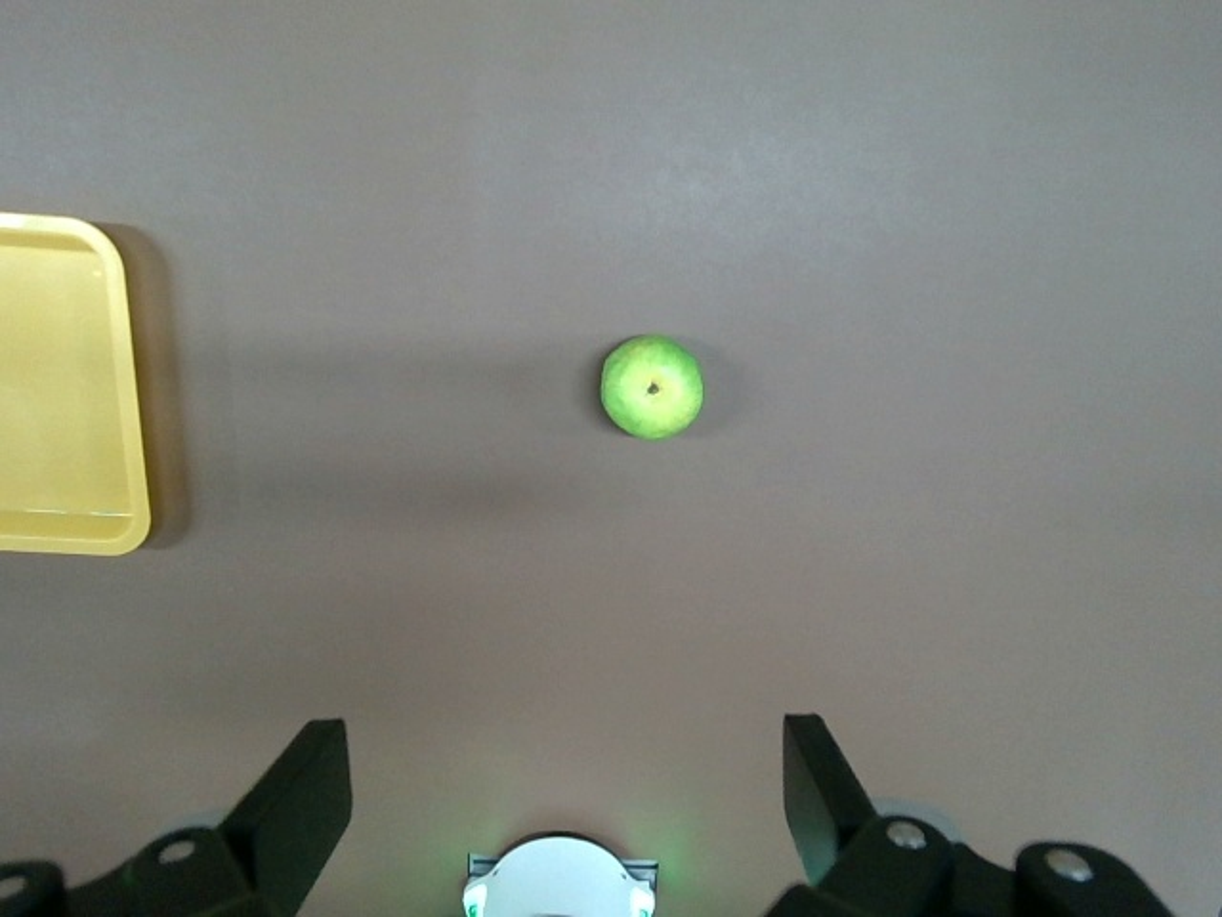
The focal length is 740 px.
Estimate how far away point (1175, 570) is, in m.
0.650
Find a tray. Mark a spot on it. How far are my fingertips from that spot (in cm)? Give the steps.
Where the fingertips would meet: at (566, 730), depth ≈ 16.4 cm
Tray: at (65, 381), depth ≈ 58.9 cm
Forward = object depth − fingertip depth = 58.9 − 16.4 = 42.5 cm
Right of the fingertips ≈ -43.2 cm
Down from the fingertips ≈ -12.5 cm
Distance = √(forward² + right² + down²) = √(42.5² + (-43.2)² + (-12.5)²) = 61.9 cm
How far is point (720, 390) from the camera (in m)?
0.602
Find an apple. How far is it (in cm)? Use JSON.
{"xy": [652, 384], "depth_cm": 53.2}
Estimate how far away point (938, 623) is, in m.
0.662
